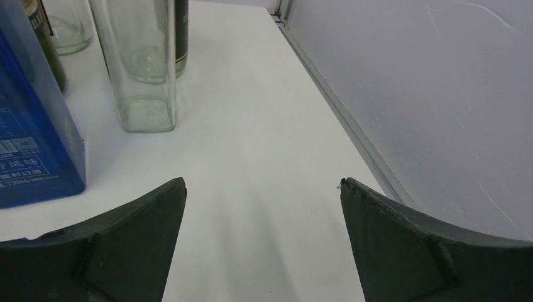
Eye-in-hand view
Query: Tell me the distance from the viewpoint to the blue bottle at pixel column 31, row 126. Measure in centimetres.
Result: 15.6 centimeters.
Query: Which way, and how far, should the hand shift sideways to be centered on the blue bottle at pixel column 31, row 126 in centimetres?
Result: 13.4 centimeters to the left.
